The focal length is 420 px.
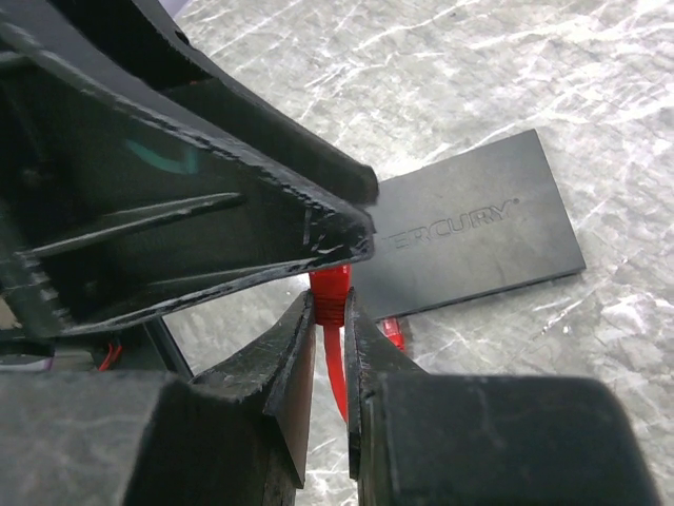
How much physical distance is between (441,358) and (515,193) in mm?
124

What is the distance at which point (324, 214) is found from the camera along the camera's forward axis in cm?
9.9

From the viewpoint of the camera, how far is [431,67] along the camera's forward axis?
34.4 centimetres

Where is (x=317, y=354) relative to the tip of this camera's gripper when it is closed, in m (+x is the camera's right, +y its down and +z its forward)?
(-0.016, 0.064, 0.179)

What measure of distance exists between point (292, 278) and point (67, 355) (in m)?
0.219

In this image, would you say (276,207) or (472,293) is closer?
(276,207)

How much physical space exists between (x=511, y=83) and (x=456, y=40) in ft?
0.206

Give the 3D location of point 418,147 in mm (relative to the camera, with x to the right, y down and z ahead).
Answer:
(59, -83, 333)

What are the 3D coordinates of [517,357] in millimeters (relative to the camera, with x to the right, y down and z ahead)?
(115, 72, 276)

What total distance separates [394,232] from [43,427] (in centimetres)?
27.6

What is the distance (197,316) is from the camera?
38.1 centimetres

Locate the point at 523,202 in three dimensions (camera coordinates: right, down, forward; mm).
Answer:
(117, -31, 270)

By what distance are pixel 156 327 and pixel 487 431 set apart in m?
0.413

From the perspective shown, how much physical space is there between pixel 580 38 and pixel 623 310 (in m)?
0.199

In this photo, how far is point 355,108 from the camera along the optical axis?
1.192ft

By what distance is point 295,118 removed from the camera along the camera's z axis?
38.5cm

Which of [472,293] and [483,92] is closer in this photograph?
[472,293]

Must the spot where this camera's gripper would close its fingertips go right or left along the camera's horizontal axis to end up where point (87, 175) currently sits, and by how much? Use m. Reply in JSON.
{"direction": "left", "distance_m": 0.053}

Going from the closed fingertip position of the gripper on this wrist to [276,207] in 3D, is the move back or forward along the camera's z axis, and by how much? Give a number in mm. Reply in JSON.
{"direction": "back", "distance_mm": 52}

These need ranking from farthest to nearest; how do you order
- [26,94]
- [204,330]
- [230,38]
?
[230,38] > [204,330] > [26,94]

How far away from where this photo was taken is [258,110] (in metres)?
0.134

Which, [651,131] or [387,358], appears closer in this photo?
[387,358]

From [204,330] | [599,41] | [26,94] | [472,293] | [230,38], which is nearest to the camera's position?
[26,94]

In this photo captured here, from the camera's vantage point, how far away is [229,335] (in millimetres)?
364

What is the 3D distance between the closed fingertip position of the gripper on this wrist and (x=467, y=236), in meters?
0.160

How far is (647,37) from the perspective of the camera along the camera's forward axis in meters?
0.287

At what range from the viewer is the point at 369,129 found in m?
0.354
